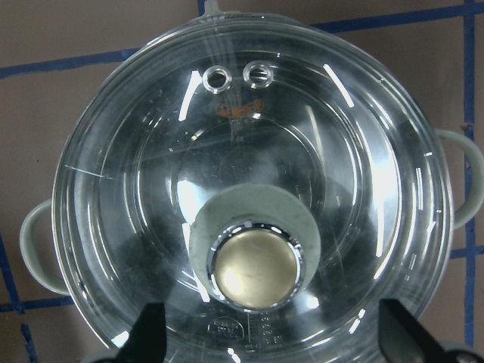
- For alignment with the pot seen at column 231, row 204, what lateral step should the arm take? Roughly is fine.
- Left by 2 cm.
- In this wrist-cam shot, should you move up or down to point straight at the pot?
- Up.
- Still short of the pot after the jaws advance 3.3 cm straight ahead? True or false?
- False.
